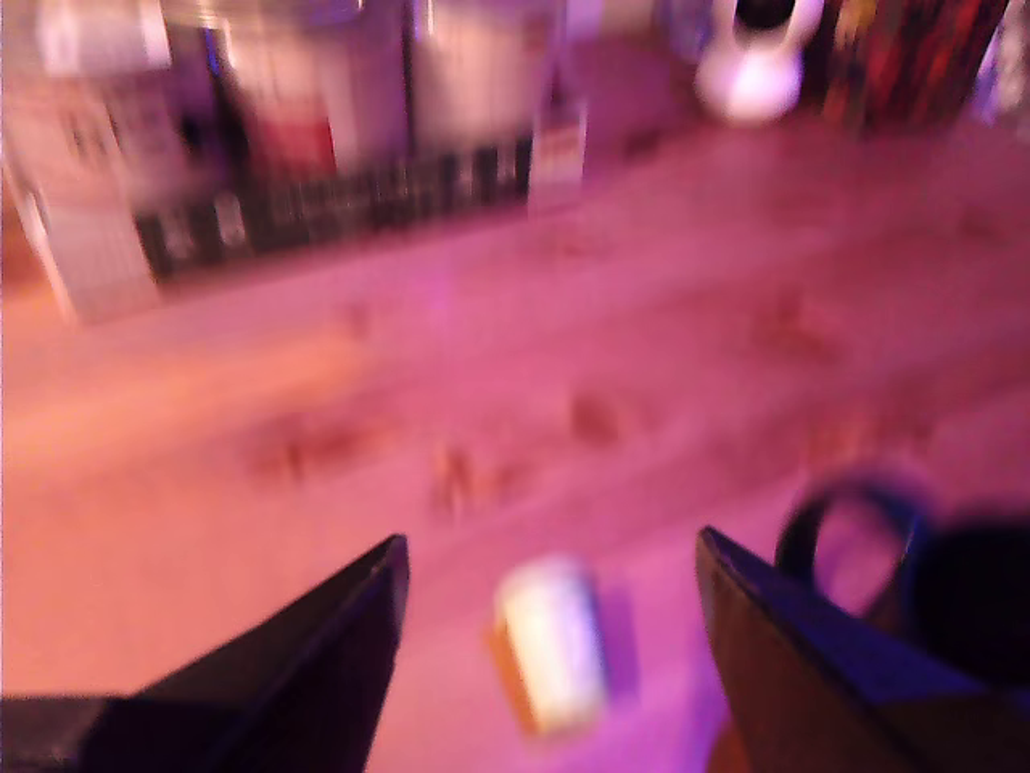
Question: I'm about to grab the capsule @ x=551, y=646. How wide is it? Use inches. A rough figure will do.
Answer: 1 inch

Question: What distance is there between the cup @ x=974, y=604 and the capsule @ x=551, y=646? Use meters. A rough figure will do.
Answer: 0.12 meters

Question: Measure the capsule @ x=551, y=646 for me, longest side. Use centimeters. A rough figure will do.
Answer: 6 centimeters

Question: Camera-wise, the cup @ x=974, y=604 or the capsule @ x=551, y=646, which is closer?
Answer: the cup

